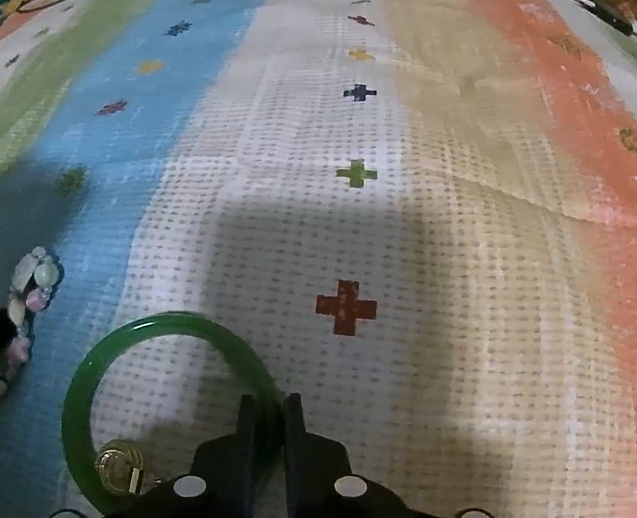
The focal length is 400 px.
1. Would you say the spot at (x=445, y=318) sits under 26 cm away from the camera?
Yes.
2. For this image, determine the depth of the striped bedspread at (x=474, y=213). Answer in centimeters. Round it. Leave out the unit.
15
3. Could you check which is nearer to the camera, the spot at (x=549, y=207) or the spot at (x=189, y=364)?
spot at (x=189, y=364)
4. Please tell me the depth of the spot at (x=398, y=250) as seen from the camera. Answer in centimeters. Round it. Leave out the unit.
14
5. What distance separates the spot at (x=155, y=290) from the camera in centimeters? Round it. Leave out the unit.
14
